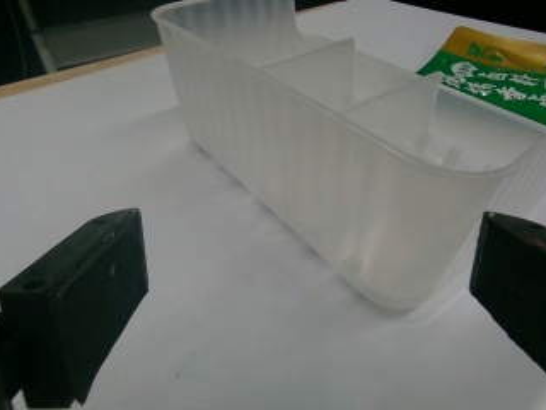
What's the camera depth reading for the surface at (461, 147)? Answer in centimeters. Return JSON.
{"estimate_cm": 23.9}
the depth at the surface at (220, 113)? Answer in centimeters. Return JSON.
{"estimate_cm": 22.2}
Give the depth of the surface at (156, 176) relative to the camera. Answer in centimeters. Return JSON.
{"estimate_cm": 26.1}
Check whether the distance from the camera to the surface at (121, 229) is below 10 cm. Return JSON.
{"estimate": true}
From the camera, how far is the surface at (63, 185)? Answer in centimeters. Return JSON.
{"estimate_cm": 25.5}
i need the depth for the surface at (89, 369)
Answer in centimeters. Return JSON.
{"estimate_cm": 6.9}
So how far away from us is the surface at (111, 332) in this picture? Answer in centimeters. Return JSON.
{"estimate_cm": 7.8}
